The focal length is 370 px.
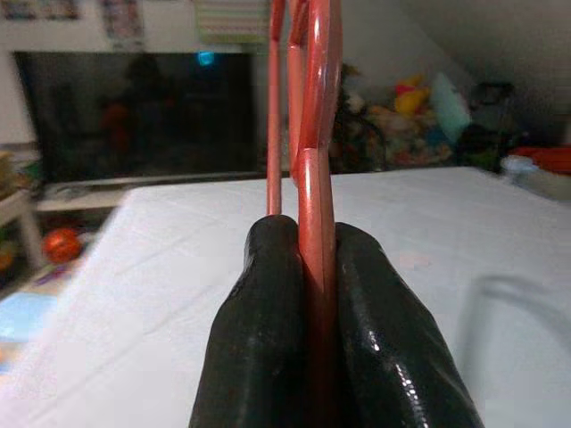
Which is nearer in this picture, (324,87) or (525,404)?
(324,87)

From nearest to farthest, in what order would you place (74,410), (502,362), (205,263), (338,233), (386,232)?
1. (338,233)
2. (74,410)
3. (502,362)
4. (205,263)
5. (386,232)

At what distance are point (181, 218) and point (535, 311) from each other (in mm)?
479

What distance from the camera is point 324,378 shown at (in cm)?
6.7

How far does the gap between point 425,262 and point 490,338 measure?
13.7cm

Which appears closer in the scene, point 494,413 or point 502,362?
point 494,413

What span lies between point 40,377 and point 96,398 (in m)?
0.056

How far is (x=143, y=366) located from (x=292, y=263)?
26.6 centimetres

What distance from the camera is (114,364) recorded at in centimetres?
28.4

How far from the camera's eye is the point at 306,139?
0.287 ft

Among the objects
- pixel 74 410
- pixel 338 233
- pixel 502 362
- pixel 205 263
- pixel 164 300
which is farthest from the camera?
pixel 205 263

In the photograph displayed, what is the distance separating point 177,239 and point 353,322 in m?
0.474

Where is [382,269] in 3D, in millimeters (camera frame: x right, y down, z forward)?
(17, 11, 69)

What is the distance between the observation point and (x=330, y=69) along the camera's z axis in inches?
3.35

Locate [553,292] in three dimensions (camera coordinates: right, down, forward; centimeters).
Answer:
(27.6, 8.4, 38.3)

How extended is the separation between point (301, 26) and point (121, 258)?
0.402 m

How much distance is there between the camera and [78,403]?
0.820 ft

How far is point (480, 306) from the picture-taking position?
0.359m

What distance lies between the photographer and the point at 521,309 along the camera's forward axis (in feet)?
1.165

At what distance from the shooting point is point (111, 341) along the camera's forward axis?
0.310 meters

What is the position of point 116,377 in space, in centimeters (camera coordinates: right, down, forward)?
(-13.1, 12.4, 27.1)

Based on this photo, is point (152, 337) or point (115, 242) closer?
point (152, 337)

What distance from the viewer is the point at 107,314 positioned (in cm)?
34.5
